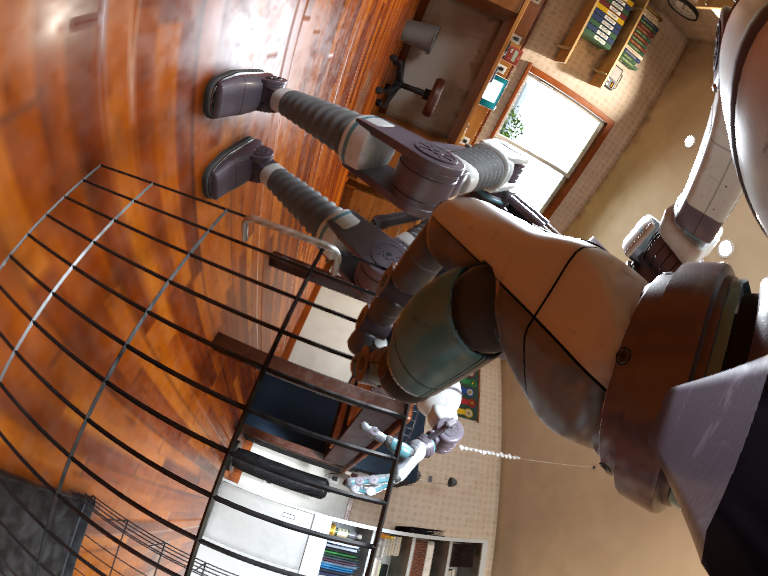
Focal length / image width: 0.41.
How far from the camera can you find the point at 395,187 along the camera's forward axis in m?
0.452

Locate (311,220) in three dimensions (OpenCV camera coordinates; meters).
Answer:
(-0.148, -0.138, 0.621)

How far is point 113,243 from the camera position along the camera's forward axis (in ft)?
1.261

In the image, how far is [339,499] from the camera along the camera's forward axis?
213.4 centimetres

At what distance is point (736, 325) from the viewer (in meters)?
0.033

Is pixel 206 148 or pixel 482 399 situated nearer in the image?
pixel 206 148

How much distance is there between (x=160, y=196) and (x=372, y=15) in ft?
4.410

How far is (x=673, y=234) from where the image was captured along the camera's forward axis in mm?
405

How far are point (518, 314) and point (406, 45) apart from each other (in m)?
3.079

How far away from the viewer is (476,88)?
6.930 ft

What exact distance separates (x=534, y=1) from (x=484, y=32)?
57.0 cm

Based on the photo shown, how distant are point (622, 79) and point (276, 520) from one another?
3601mm

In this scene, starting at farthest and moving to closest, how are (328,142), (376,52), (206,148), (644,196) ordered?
(644,196), (376,52), (206,148), (328,142)

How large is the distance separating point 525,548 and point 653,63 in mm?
4528

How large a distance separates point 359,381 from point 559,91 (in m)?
3.267

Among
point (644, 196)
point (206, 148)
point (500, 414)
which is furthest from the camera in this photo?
point (500, 414)

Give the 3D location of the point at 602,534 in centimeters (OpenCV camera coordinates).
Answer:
(143.0, 161.3, 124.4)

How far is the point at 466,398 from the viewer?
10.348ft

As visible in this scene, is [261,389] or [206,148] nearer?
[206,148]

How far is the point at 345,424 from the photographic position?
1469 mm

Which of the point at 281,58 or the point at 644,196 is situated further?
the point at 644,196

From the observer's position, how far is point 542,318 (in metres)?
0.072

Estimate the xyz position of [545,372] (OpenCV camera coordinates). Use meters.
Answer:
(0.040, 0.021, 0.069)
